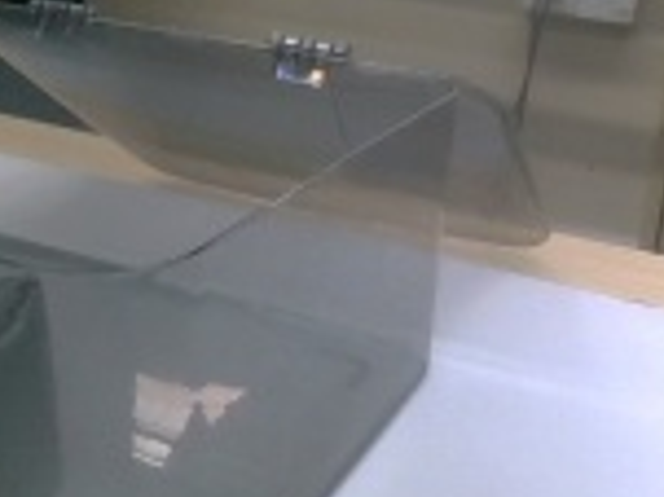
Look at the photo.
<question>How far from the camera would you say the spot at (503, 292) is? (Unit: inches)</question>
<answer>15</answer>
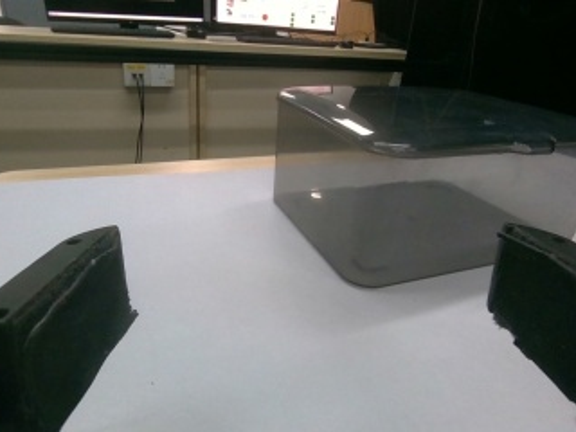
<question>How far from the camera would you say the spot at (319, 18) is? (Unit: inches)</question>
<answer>72</answer>
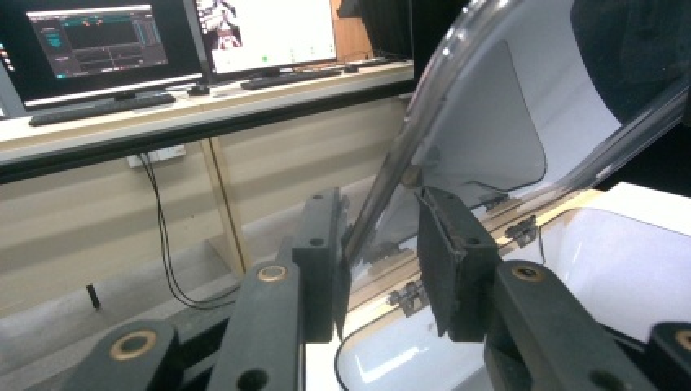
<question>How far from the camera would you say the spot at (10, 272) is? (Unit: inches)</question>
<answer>41</answer>
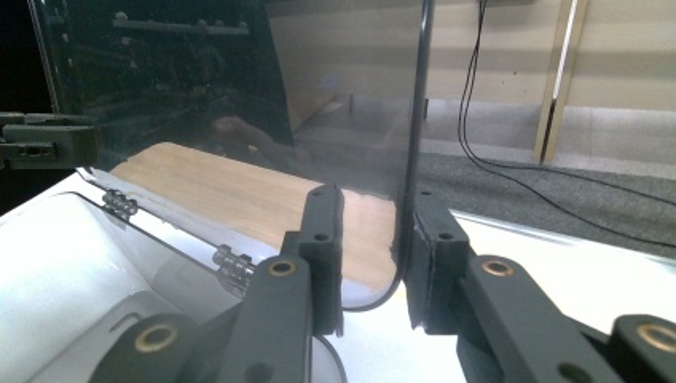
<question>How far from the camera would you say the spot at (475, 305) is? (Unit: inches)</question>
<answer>3</answer>
